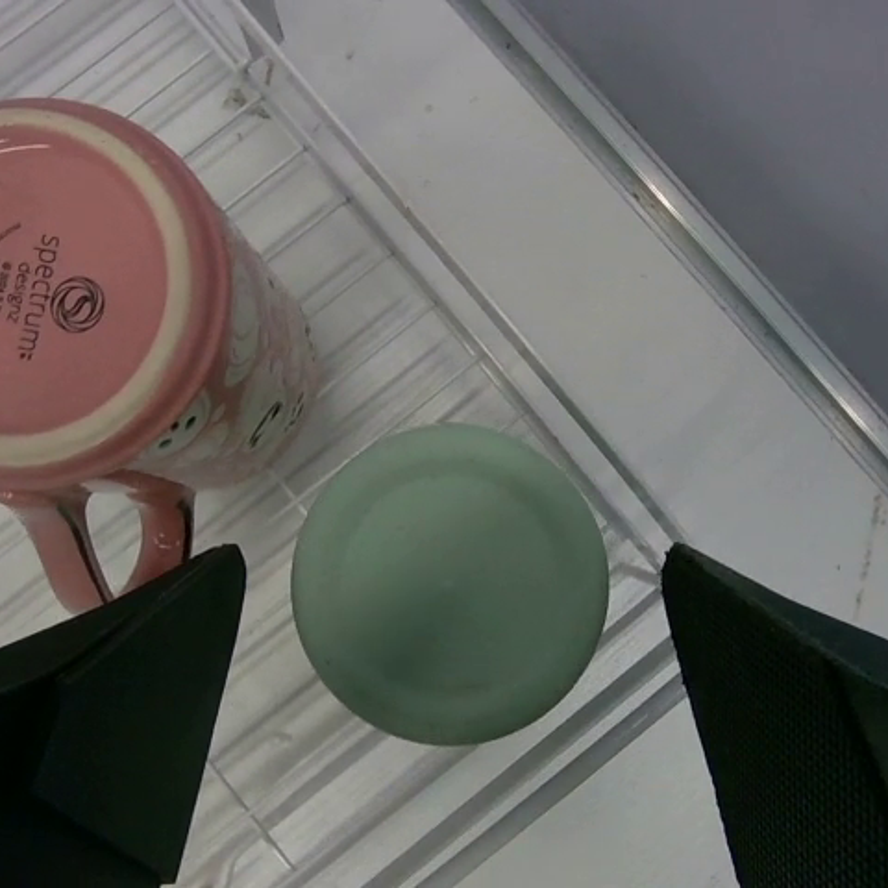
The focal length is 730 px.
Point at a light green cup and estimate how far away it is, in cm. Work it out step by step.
Position in the image: (450, 565)
Edge pixels: (339, 474), (562, 697)
Size in the image = sqrt((562 - 339)^2 + (697 - 474)^2) = 315 px
True size: about 6.1 cm
Distance from the camera = focal length * true size / size in the image = 730 * 6.1 / 315 = 14.1 cm
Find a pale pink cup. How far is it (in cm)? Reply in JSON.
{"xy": [67, 332], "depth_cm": 15.3}
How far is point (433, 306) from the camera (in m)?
0.319
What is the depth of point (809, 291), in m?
0.328
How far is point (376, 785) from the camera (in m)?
0.305
